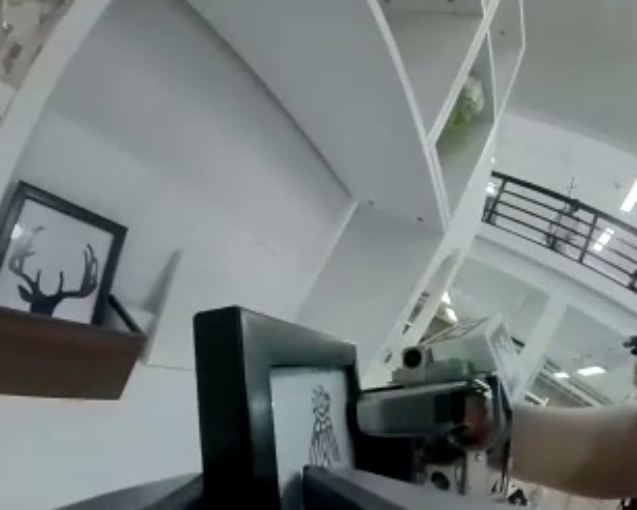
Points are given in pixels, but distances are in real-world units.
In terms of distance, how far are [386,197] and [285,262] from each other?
0.27m

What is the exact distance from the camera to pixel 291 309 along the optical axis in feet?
2.55

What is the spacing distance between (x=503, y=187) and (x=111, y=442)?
5049mm

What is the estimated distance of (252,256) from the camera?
2.030 feet

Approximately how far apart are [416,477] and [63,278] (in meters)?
0.42

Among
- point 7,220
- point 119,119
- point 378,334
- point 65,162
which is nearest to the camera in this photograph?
point 7,220

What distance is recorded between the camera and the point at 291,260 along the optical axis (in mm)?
722

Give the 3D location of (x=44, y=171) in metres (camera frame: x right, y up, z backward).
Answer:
(-0.319, 0.117, -0.291)

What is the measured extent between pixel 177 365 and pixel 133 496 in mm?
488

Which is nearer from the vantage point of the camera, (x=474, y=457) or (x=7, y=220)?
(x=474, y=457)

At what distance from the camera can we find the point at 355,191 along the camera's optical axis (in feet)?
2.56

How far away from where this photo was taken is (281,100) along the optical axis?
1.738 ft

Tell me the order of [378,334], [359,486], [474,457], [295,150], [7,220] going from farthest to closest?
[378,334] → [295,150] → [7,220] → [474,457] → [359,486]

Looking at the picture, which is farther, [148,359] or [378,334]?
[378,334]

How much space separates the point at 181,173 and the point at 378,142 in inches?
12.36

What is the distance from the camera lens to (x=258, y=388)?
82 mm

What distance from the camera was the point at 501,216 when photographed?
13.835ft

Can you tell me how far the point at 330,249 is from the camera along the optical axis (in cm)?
83.2

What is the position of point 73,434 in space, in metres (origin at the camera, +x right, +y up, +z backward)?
(-0.281, -0.204, -0.255)

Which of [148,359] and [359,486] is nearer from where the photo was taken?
[359,486]

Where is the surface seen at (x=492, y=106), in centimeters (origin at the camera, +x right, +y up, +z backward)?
(41.0, 35.2, -70.0)

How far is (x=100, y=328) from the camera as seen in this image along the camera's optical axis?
274mm

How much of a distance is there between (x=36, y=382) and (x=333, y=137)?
1.921 ft
